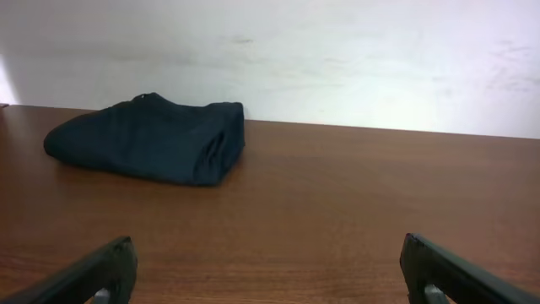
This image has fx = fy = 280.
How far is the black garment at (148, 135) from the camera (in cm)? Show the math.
Physical size ≈ 28.4 cm
Edges: (60, 125), (242, 147)
Size in the image = √((242 − 60)² + (147 − 125)²) = 183 px
Depth = focal length × physical size ÷ size in the image = 280 × 28.4 ÷ 183 = 43.5 cm
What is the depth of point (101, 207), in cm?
34.8
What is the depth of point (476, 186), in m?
0.457
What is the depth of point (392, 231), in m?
0.349
